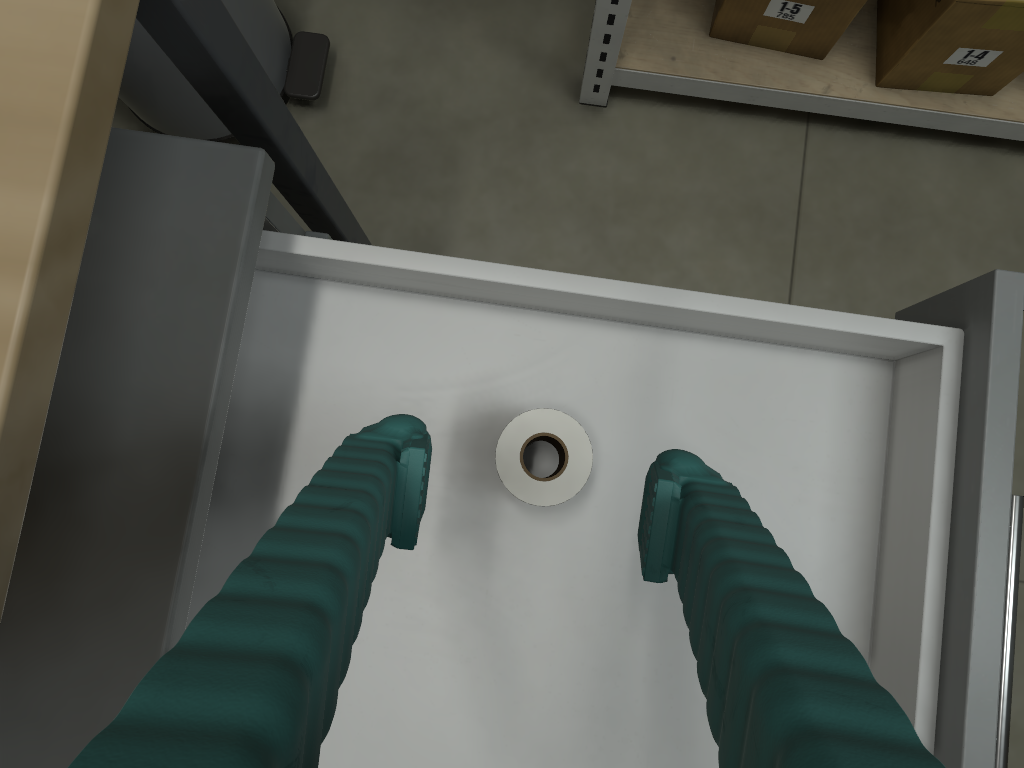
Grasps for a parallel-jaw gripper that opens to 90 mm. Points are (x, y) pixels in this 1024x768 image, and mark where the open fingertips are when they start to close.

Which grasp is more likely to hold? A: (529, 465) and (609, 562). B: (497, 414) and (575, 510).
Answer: B

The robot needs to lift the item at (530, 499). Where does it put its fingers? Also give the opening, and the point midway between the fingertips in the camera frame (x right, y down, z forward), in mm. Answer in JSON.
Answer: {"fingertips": [[508, 405], [578, 510]], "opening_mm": 79, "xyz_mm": [20, 46, 470]}

